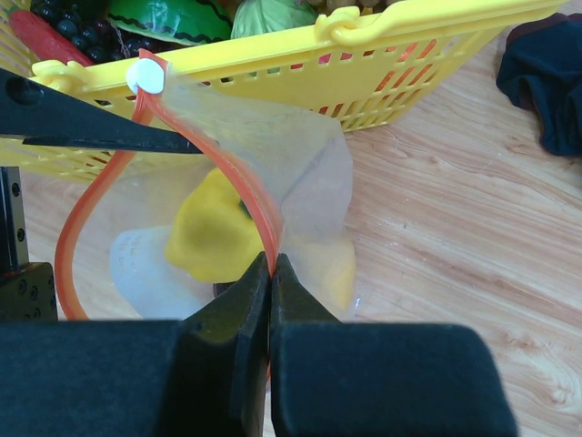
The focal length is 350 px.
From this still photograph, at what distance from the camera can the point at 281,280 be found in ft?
0.361

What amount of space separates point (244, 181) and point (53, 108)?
66 millimetres

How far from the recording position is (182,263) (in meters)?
0.238

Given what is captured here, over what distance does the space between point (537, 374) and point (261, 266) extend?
416 mm

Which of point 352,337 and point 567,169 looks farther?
point 567,169

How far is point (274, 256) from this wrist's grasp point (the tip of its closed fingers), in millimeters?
20

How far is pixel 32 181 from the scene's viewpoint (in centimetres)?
41.2

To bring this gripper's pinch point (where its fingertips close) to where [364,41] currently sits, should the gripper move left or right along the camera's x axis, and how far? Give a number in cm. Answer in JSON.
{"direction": "right", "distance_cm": 4.6}

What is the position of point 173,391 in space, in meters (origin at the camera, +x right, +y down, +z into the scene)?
(-0.011, 0.016, 0.033)

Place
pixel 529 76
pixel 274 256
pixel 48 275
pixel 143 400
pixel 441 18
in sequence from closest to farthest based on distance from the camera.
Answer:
pixel 143 400, pixel 274 256, pixel 48 275, pixel 441 18, pixel 529 76

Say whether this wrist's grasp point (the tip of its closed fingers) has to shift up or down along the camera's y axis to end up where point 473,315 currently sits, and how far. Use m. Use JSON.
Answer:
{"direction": "down", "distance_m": 0.092}

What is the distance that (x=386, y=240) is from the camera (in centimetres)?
40.8

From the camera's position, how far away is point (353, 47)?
197 mm

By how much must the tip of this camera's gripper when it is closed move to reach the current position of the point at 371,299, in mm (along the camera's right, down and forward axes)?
(100, 73, 248)

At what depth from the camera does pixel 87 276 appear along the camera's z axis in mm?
395

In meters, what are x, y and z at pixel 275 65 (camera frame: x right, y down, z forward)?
(-0.007, -0.085, 0.199)

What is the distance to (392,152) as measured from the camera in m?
0.426

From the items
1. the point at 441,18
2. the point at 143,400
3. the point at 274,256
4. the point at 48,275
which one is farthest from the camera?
the point at 441,18

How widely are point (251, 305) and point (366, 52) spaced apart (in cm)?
20.8

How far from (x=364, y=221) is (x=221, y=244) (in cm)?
22.8

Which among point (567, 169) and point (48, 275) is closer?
point (48, 275)

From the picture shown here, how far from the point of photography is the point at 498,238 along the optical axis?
41.0 centimetres

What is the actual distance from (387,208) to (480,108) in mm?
176

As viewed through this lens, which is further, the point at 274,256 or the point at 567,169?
the point at 567,169

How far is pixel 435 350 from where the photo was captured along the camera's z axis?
1.25 inches

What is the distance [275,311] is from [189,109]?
0.107m

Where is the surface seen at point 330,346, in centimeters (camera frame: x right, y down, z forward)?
(0.4, 1.2, 3.2)
